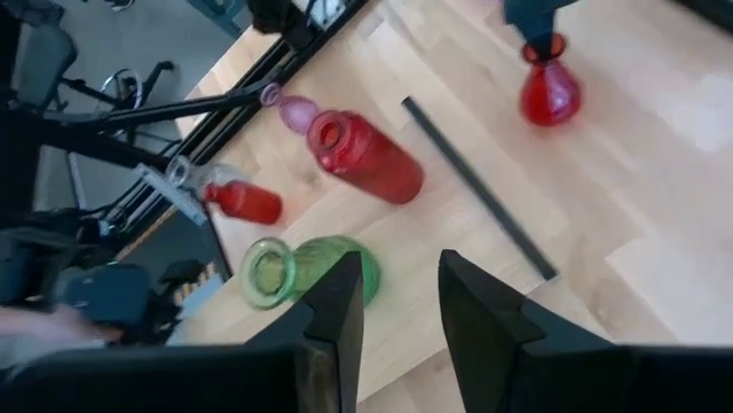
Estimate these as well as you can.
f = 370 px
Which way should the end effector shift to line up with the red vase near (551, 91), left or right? Right
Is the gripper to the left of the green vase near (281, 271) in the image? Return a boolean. False
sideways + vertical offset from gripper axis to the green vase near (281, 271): 0.071 metres left / 0.082 metres down
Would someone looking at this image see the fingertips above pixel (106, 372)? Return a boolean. True
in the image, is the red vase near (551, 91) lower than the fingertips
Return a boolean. False
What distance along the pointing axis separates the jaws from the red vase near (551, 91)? 0.336 metres
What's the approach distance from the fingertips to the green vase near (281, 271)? 0.136 metres
